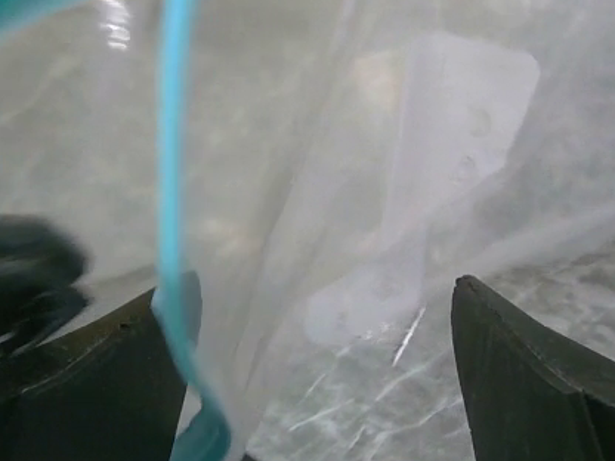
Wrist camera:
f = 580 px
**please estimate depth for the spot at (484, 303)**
around 11.8 cm

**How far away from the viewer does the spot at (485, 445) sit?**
around 11.1 cm

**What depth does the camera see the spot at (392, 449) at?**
around 37.2 cm

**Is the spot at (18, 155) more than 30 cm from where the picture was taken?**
yes

